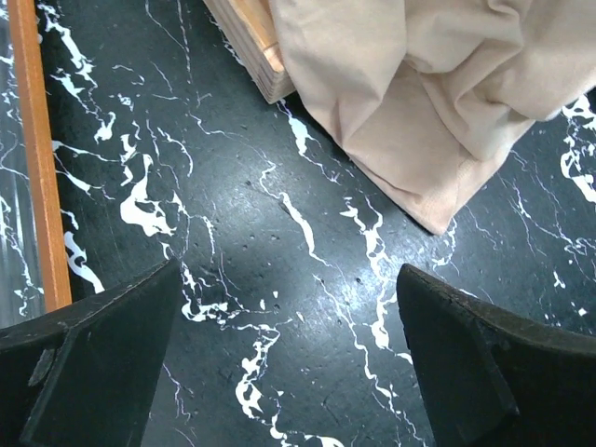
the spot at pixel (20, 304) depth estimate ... 0.237m
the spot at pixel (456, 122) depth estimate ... 0.266m
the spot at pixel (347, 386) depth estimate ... 0.269m
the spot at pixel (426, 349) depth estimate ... 0.116m
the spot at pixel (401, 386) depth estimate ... 0.275m
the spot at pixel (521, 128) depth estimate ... 0.285m
